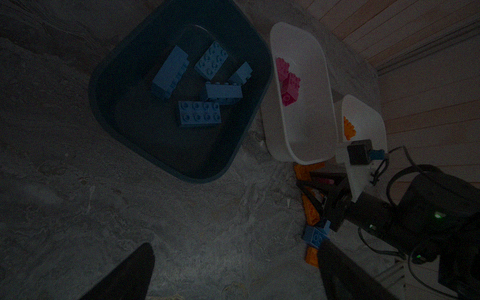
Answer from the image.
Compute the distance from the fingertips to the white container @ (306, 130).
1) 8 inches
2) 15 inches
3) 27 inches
2
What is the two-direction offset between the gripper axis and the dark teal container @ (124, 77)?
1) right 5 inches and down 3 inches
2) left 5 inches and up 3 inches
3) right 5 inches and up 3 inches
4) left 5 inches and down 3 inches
2
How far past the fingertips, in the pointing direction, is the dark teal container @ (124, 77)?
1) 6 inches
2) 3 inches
1
